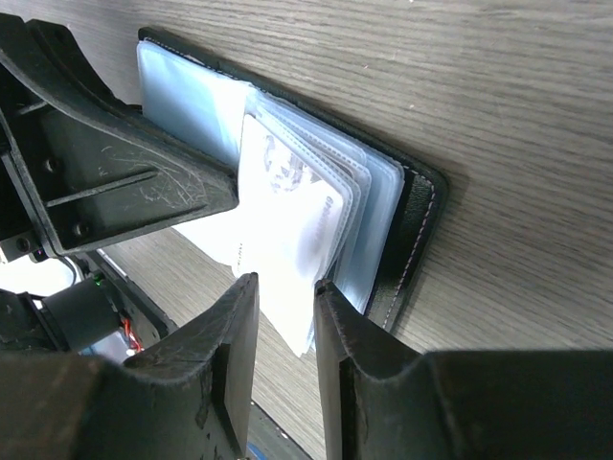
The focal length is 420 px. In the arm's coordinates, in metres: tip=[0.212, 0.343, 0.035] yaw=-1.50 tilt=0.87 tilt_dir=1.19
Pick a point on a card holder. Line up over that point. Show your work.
Card holder: at (423, 196)
Where the gripper would land: (300, 275)
Gap right in the picture ≈ 0.037 m
Gap up in the picture ≈ 0.041 m
Picture right, in the arm's axes = (cos(yaw), sin(yaw)) = (cos(-1.50), sin(-1.50)) = (0.071, -0.997)
Picture up, in the arm's axes = (-sin(yaw), cos(yaw)) = (0.997, 0.071)
Move = gap right × picture right + gap up × picture up = 0.037 × (0.071, -0.997) + 0.041 × (0.997, 0.071) = (0.044, -0.034) m
New position = tip + move = (0.212, 0.343) + (0.044, -0.034) = (0.256, 0.309) m
Distance to move = √(0.044² + (-0.034)²) = 0.056 m
Already lined up (within 0.02 m)? 0.056 ≥ 0.02, so no
